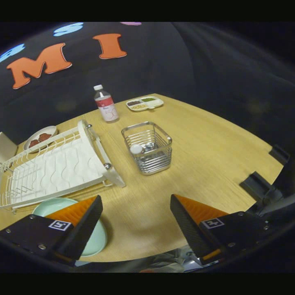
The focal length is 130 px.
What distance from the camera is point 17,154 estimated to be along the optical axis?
30.0 centimetres

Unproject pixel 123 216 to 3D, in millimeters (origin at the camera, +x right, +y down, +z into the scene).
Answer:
(-41, 150, 218)

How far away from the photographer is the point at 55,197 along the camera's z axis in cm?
21.7

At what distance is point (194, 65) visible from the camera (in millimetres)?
740

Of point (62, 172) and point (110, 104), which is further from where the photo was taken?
point (110, 104)

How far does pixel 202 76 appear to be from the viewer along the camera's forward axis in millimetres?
764

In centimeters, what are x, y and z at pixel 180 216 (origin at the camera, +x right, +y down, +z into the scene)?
(3.2, 7.0, 10.3)

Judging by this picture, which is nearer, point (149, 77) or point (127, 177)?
point (127, 177)

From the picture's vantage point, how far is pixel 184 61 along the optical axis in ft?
2.35

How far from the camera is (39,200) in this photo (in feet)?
0.67

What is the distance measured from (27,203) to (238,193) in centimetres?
48.9

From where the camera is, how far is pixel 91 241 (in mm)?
162

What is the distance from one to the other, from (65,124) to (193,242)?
28.41 inches

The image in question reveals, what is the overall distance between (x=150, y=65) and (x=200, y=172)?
2.486 ft

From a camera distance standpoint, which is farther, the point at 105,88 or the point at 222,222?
the point at 105,88

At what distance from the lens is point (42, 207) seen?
200 millimetres

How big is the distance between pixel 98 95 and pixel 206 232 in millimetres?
492
